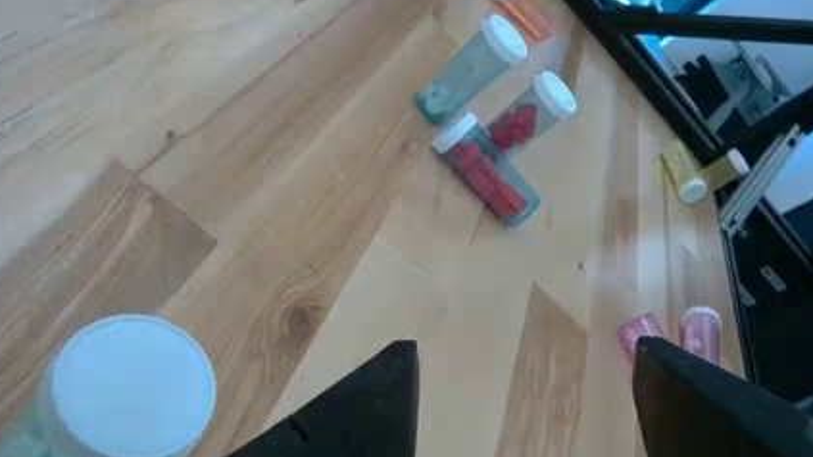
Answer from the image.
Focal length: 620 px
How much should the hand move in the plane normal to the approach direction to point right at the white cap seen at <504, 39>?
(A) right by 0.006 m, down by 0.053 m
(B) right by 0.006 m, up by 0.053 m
(B) right by 0.006 m, up by 0.053 m
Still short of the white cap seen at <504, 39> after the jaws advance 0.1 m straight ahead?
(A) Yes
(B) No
(A) Yes
